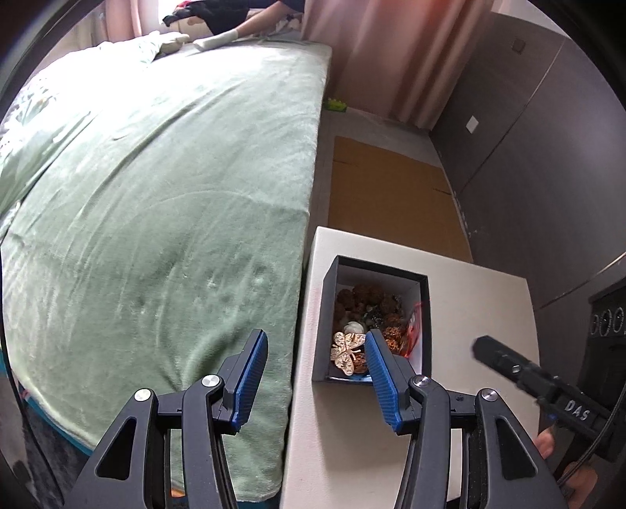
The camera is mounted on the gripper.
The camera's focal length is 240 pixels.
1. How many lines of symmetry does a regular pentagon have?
A regular pentagon has five lines of symmetry.
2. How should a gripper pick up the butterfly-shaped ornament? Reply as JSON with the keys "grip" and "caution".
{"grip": "Close gently on the body or on opposite edges", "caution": "Avoid bending the wings or snagging the items around it"}
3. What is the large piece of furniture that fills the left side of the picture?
A bed
4. The green bed at (157, 196) nearer to the lens than the point at (425, 313)?
Nope.
5. Would you say the white table at (470, 313) sits under 71 centimetres away from the camera?
Yep.
6. How much distance separates the camera from the spot at (238, 233)? Roughly is fine. Write numbers in words.
Twenty-eight centimetres.
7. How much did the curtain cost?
Can't tell from the photo
